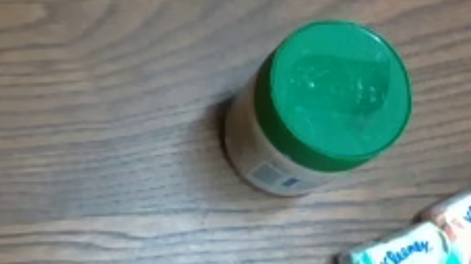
Input: Not the length, the width: how wide is the green cap at (x=335, y=79)?
Output: 0.069 metres
Input: From where this photo was taken, how far away is the green cap at (x=335, y=79)?
Output: 0.292 metres
